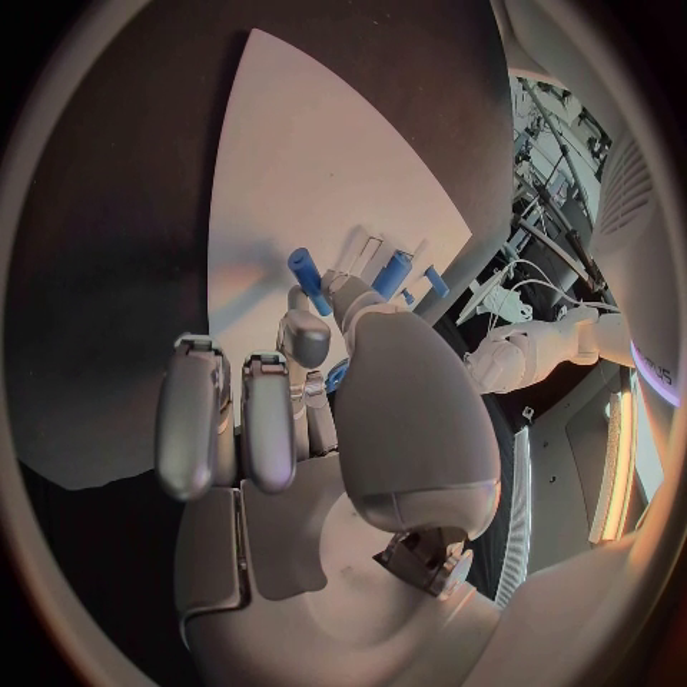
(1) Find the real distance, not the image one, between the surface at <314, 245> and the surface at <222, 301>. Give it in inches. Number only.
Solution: 2.9
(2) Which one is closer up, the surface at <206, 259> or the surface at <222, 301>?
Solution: surface at <206, 259>
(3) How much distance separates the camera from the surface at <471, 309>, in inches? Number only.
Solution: 61.0
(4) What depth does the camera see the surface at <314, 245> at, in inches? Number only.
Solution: 5.3
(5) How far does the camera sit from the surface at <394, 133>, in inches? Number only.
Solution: 3.8
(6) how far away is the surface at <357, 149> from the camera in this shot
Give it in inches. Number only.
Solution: 3.7
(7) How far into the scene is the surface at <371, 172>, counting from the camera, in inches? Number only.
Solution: 4.4
